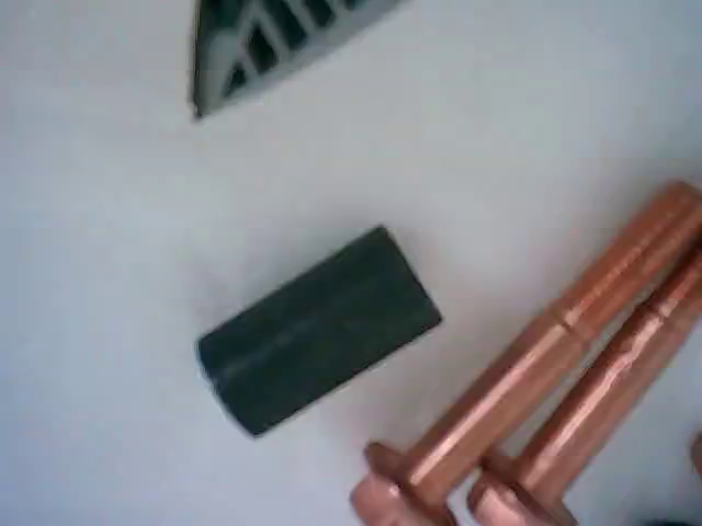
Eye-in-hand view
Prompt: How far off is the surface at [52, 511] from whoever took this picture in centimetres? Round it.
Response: Maybe 15 centimeters.

